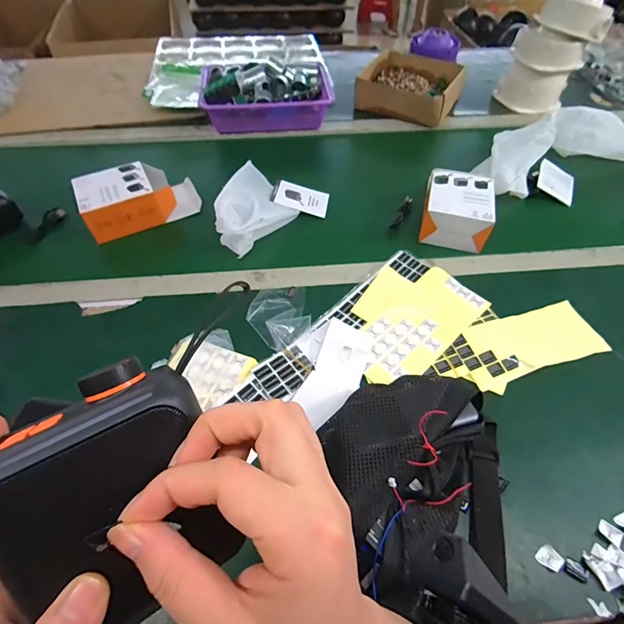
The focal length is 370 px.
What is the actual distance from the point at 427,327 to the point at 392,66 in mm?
778

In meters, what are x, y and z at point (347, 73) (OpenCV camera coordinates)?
(0.093, -0.619, 0.966)

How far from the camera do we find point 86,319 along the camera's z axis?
515mm

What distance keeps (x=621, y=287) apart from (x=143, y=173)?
0.766m

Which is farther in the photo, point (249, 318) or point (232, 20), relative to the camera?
point (232, 20)

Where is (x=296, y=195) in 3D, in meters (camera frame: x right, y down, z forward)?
(-0.028, -0.209, 0.666)

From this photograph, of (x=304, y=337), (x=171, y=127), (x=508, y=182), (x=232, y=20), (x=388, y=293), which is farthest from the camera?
(x=232, y=20)

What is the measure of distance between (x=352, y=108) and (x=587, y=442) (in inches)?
32.50

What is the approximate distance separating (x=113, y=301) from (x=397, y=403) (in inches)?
16.07

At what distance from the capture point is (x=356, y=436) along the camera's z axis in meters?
0.360

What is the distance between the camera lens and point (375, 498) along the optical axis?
12.72 inches

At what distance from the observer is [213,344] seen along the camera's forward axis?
1.532 ft

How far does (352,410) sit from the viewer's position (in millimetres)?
377

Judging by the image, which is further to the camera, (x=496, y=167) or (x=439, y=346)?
(x=496, y=167)

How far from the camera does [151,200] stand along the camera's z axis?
59.5 cm

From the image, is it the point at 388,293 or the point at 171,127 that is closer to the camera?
the point at 388,293

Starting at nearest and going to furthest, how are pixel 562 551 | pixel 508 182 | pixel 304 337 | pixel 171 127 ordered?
pixel 562 551 → pixel 304 337 → pixel 508 182 → pixel 171 127

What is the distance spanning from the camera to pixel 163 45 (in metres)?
1.020

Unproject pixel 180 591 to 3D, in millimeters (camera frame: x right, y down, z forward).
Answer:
(-44, 94, 125)

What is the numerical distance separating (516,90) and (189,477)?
3.380 ft

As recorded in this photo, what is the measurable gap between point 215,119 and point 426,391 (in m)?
0.685

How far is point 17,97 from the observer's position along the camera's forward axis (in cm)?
84.7

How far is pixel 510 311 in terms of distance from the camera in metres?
0.514
